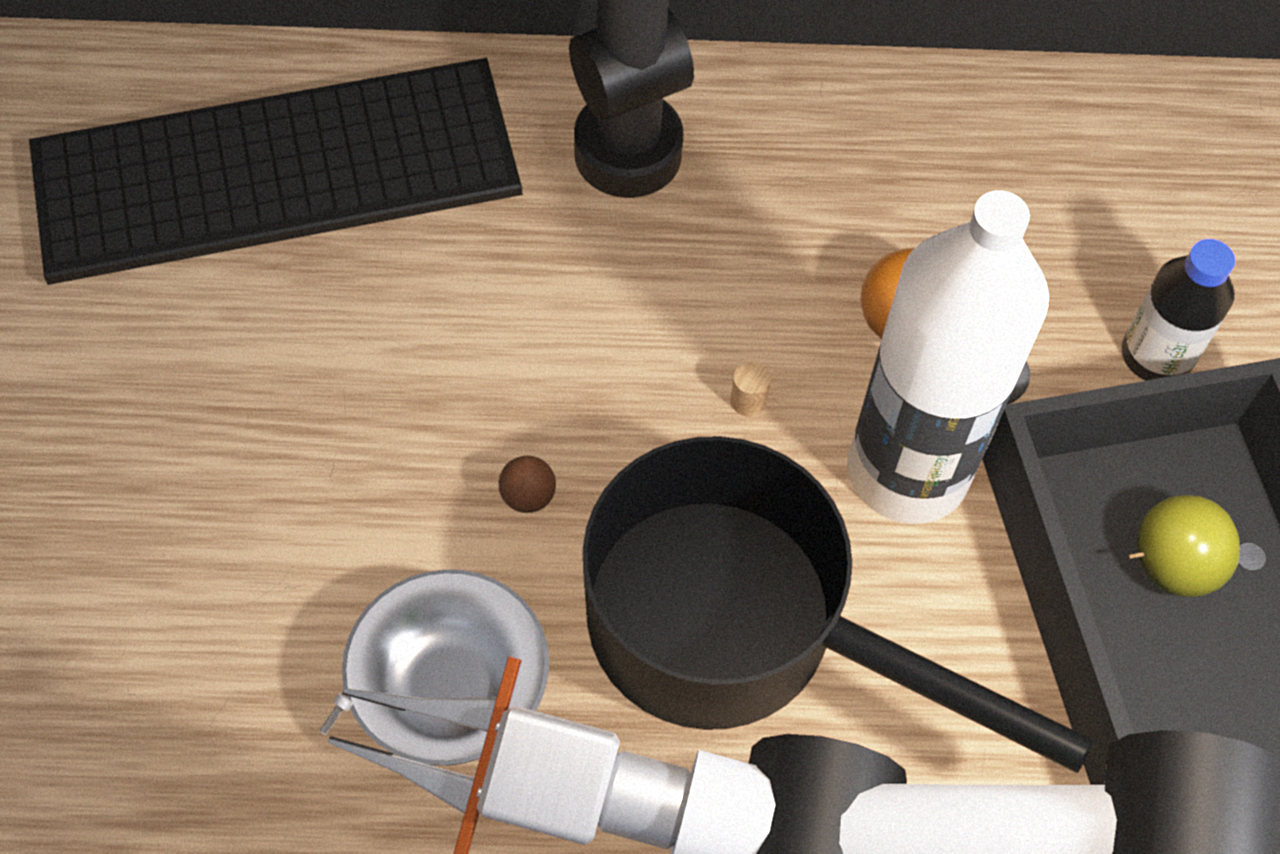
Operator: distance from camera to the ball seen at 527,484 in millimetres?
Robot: About 1171 millimeters.
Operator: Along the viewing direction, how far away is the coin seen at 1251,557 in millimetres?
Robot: About 1197 millimeters.
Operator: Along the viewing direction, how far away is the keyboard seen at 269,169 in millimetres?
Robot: About 1314 millimeters.
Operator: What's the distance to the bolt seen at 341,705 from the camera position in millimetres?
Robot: About 896 millimeters.
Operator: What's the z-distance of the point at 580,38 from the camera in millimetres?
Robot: About 1225 millimeters.
